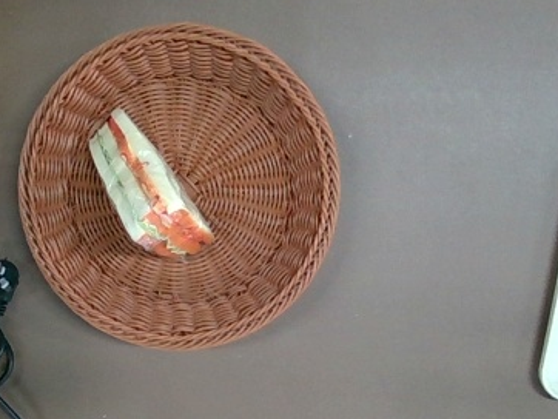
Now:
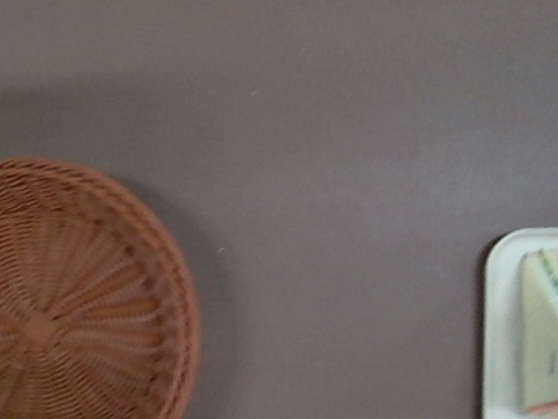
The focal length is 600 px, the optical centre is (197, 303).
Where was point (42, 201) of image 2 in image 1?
[197, 69]
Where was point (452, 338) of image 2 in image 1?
[538, 234]
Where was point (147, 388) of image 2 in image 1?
[271, 256]
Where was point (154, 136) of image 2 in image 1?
[304, 19]
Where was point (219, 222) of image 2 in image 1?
[353, 109]
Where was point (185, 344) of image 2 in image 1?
[324, 215]
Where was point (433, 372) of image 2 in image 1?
[518, 262]
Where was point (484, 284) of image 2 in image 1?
out of view
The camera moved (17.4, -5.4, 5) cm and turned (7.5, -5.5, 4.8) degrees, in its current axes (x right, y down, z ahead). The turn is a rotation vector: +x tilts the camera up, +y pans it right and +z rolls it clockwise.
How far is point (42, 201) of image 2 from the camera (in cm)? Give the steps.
Same point in image 1: (197, 69)
Lens distortion: small
Corrected for the turn = (197, 69) rotated by (-7.5, 5.5, -4.8) degrees = (238, 153)
Parallax in x = 238 - 42 = 196 px
Pixels from centre = 238 - 197 = 41 px
Depth = (focal length * move right - pixels from centre * move ahead) / parallax = (600 * 17.4 - 41 * 5) / 196 = (10440 - 205) / 196 = 10235 / 196 = 52.2 cm
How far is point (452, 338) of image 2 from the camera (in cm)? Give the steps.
Same point in image 1: (538, 234)
Lens distortion: small
Corrected for the turn = (538, 234) rotated by (-7.5, 5.5, -4.8) degrees = (611, 279)
Parallax in x = 611 - 452 = 159 px
Pixels from centre = 611 - 197 = 414 px
Depth = (focal length * move right - pixels from centre * move ahead) / parallax = (600 * 17.4 - 414 * 5) / 159 = (10440 - 2070) / 159 = 8370 / 159 = 52.6 cm
